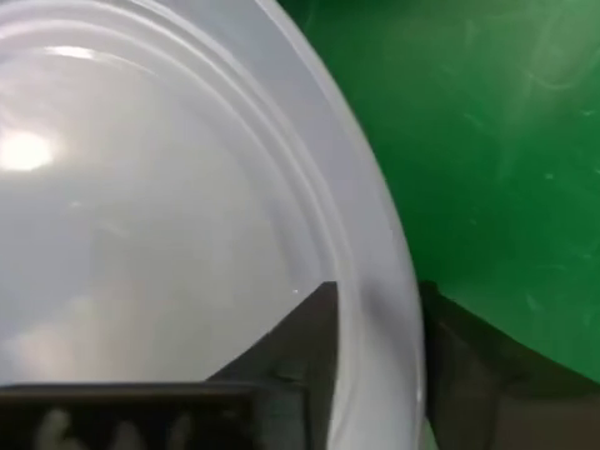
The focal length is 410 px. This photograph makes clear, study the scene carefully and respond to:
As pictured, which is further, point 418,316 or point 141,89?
point 141,89

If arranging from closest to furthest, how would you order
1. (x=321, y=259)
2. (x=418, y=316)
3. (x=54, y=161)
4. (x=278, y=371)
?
1. (x=278, y=371)
2. (x=418, y=316)
3. (x=321, y=259)
4. (x=54, y=161)

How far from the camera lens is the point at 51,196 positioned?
5.39 inches

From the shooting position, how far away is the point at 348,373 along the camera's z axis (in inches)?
4.49

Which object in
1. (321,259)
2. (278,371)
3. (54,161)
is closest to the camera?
(278,371)

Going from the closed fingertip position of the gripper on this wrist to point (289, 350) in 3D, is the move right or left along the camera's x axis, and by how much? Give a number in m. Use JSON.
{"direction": "left", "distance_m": 0.022}

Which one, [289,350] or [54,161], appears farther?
[54,161]

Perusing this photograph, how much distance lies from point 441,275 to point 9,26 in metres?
0.148

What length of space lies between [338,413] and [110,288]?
0.277 feet

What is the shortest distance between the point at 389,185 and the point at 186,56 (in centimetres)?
6.6

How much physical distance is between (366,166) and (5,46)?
0.115 m

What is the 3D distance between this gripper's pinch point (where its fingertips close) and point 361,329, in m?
0.009

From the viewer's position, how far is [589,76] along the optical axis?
96 millimetres

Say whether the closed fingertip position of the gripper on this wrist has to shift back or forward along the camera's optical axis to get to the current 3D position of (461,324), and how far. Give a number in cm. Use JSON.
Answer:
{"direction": "back", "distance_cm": 3.2}

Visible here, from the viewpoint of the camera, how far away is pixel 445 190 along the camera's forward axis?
0.113 m

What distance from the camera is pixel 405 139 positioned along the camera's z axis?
11.4 centimetres

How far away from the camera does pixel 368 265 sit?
107 millimetres

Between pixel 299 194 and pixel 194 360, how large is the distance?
0.230 feet

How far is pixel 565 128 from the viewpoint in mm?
100

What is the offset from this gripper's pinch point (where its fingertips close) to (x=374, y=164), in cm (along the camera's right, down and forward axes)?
(0.0, -3.7, 0.1)

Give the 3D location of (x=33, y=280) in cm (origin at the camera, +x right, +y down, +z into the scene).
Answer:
(-9.2, 1.9, 14.8)

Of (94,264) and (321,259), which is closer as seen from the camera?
(321,259)

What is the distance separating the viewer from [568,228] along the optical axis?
0.346 feet

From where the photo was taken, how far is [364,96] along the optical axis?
11.4 cm

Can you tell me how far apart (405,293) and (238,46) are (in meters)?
0.077

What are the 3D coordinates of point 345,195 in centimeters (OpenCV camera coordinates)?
(1.3, -0.8, 10.9)

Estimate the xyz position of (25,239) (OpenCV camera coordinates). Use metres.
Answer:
(-0.092, 0.005, 0.144)
